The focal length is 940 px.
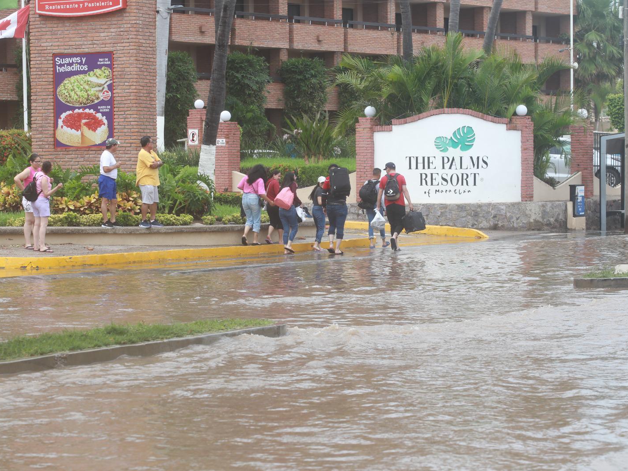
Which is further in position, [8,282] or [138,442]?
[8,282]

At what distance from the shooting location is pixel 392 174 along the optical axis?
1900 cm

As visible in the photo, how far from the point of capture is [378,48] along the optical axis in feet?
169

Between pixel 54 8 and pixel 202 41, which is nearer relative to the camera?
pixel 54 8

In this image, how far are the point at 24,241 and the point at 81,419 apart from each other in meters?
12.1

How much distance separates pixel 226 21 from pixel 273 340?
1424 centimetres

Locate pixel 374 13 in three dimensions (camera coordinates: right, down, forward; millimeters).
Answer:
(3491, -12778, 54218)

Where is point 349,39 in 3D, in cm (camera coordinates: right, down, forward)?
(190, -1049, 5047)

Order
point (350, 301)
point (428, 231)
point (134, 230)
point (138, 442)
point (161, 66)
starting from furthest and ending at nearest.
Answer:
point (161, 66) → point (428, 231) → point (134, 230) → point (350, 301) → point (138, 442)

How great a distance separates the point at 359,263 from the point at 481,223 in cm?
1060

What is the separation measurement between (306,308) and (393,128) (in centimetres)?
1654

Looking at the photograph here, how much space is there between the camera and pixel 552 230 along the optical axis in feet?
88.5

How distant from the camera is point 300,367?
303 inches

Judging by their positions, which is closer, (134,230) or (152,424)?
(152,424)

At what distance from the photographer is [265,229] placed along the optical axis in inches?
776

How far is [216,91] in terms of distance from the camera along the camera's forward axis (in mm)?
21719

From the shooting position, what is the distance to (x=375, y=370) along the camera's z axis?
24.9 ft

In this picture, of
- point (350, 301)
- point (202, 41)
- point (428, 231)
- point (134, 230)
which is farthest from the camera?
point (202, 41)

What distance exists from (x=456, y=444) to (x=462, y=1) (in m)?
51.9

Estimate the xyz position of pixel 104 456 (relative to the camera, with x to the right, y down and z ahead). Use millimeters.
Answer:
(-1181, 1244, 5301)

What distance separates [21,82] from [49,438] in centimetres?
3890

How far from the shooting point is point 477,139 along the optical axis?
26.4 m

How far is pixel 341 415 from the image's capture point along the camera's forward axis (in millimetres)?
6184
